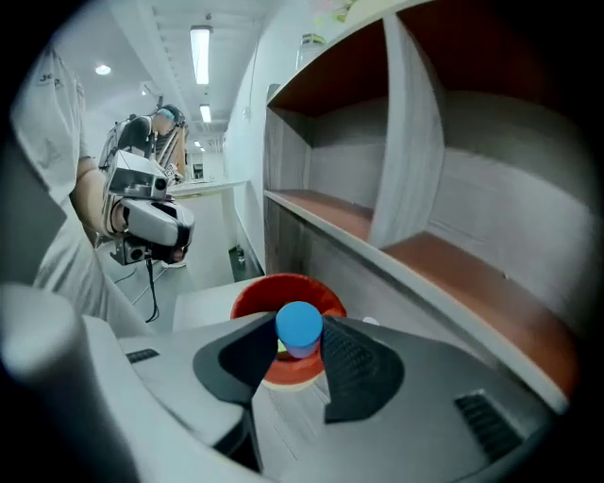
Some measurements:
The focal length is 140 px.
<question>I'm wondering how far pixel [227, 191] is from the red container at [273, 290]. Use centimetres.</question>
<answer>Approx. 124.0 centimetres</answer>
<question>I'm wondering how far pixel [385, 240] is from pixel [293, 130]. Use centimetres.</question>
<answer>Approx. 35.0 centimetres</answer>
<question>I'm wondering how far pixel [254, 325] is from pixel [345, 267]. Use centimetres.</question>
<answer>Approx. 27.3 centimetres</answer>
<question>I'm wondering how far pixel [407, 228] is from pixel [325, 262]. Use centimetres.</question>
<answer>Approx. 27.8 centimetres</answer>
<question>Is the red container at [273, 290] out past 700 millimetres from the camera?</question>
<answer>Nope</answer>
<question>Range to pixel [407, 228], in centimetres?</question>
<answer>Approx. 11.8 centimetres</answer>
